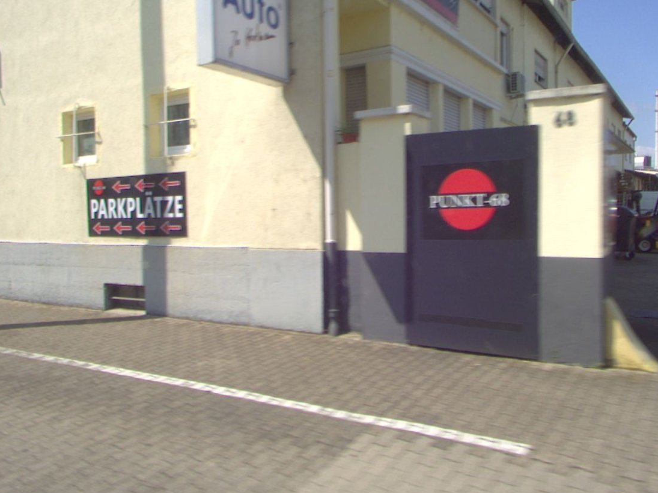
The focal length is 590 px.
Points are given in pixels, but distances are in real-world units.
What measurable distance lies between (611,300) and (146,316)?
556cm

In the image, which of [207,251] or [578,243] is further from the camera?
[207,251]

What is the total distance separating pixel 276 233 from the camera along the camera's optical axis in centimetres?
680

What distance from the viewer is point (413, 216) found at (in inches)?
229

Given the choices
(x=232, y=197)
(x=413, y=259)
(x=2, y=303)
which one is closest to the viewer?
(x=413, y=259)

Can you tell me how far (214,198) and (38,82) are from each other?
13.2ft

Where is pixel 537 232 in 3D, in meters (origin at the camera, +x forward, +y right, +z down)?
(5.18, 1.83, -0.12)

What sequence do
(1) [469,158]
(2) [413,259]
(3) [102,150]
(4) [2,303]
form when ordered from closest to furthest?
(1) [469,158] → (2) [413,259] → (3) [102,150] → (4) [2,303]

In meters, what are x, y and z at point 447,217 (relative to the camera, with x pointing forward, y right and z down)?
(5.62, 1.13, -0.26)

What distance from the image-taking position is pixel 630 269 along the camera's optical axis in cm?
1404

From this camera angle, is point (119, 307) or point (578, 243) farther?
point (119, 307)

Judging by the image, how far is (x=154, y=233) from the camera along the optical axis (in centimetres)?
779

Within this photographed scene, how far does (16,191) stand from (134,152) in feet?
9.47

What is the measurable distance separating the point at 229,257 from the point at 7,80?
543 cm

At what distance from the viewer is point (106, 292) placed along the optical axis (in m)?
8.40

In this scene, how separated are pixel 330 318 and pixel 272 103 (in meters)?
2.44

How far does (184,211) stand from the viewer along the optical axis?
7.58m

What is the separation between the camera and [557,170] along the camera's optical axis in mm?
5120

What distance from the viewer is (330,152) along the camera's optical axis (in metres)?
6.40

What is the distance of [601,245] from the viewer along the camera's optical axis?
4.95m

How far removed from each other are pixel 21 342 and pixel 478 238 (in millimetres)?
5064

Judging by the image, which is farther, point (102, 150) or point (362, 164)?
point (102, 150)

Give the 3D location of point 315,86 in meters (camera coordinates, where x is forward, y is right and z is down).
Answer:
(6.42, -0.15, -1.69)
